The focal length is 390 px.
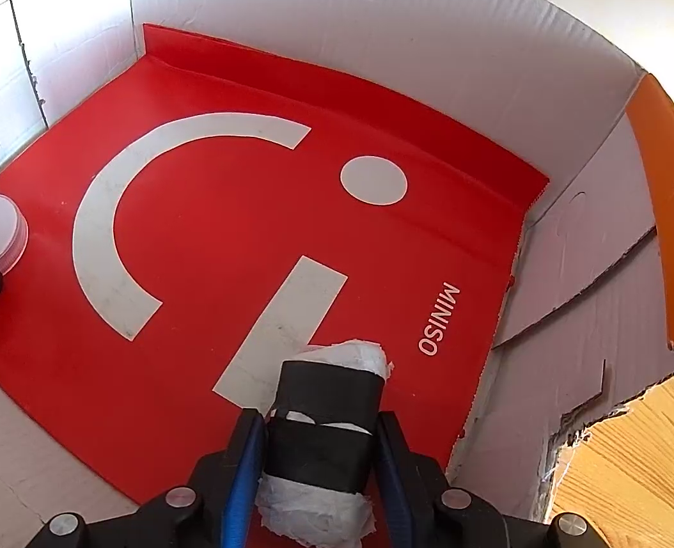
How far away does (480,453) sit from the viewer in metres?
0.115

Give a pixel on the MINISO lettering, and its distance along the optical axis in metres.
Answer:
(440, 320), 0.155 metres

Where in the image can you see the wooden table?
[657,478]

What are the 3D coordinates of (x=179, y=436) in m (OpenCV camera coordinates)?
(-0.051, 0.052, 0.113)

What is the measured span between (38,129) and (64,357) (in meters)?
0.157

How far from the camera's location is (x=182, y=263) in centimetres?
14.9

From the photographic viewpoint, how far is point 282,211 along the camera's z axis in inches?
6.76

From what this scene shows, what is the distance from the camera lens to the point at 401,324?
152 mm

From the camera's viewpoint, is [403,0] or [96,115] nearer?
[403,0]

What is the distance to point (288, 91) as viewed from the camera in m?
0.208

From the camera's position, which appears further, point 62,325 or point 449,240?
point 449,240

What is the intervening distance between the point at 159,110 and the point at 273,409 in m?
0.180

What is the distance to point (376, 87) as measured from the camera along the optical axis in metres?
0.189

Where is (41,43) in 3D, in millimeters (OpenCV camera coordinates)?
(-158, -137, 145)

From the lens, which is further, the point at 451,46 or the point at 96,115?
the point at 96,115

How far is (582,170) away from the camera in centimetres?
15.7

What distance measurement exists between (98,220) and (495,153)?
0.624ft

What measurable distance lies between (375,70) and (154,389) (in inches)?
6.97

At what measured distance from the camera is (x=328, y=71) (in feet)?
0.633
